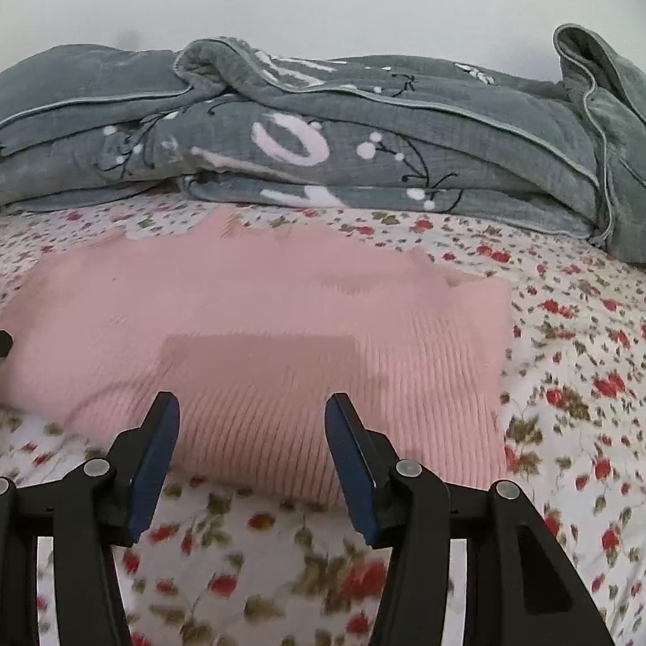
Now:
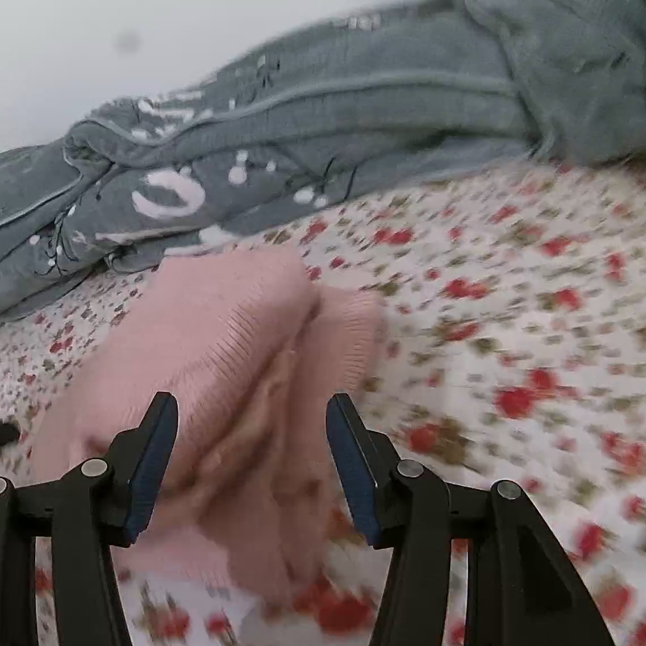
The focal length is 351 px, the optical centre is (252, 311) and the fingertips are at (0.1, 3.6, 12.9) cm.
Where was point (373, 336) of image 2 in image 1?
[509, 315]
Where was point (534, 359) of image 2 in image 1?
[609, 367]
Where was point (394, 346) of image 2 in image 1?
[518, 329]
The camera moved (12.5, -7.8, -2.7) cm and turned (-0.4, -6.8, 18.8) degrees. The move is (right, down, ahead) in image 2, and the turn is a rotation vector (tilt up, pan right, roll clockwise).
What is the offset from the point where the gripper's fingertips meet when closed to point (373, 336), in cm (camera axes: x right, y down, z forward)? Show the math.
Same point in image 1: (509, 315)
Lens distortion: too large to triangulate
Depth by eye: about 20.6 cm
Right of the camera: about 7.4 cm
Down from the camera: about 1.5 cm
From the fingertips = (right, down, depth) - fingertips = (7.4, 1.5, 20.6) - (0.1, 3.6, 12.9) = (7.3, -2.1, 7.7) cm
If I closed now, would that point be between the fingertips? no
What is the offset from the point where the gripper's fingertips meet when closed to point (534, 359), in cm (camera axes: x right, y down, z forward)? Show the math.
Same point in image 1: (609, 367)
Lens distortion: too large to triangulate
Depth by eye: about 14.9 cm
Right of the camera: about 15.9 cm
Down from the camera: about 2.7 cm
From the fingertips = (right, down, depth) - fingertips = (15.9, 2.7, 14.9) - (0.1, 3.6, 12.9) = (15.8, -0.9, 2.0) cm
If I closed now, would that point be between the fingertips? no
